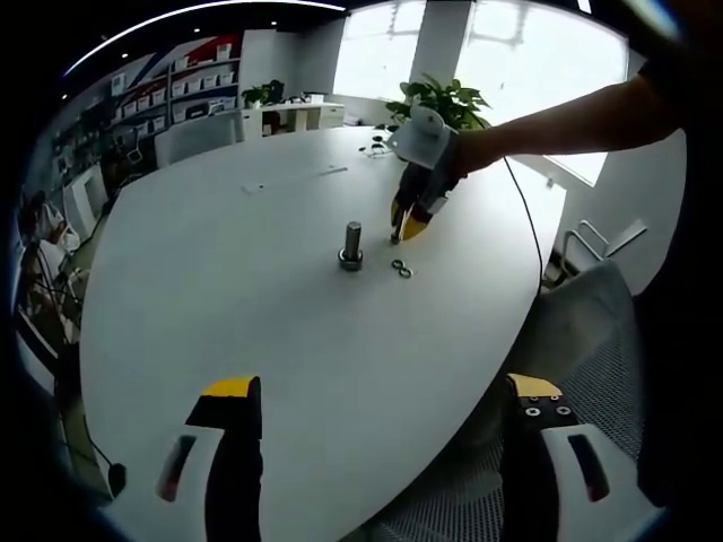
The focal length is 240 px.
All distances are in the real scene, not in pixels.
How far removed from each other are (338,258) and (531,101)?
2.624 metres

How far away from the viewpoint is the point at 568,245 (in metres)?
1.162

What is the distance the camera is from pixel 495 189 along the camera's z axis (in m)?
0.758

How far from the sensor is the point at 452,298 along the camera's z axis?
1.049ft

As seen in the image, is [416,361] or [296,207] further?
[296,207]

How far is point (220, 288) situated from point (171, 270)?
11.8 cm

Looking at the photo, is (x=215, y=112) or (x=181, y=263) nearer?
(x=181, y=263)

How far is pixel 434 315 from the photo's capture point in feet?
0.963

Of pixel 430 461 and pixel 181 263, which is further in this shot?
pixel 181 263

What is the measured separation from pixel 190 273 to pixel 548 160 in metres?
2.676

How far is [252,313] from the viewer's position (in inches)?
10.02

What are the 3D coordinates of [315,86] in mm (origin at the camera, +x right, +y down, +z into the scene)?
(-1119, -3546, 3328)

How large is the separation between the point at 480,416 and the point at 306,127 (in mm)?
3850

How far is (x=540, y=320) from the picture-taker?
1.010 ft

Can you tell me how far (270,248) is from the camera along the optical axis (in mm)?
340

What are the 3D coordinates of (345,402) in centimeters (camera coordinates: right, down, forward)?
(-2.9, 11.9, 20.1)

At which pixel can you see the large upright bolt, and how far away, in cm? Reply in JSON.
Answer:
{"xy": [351, 244], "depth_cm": 30.7}

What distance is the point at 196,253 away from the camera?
308 mm
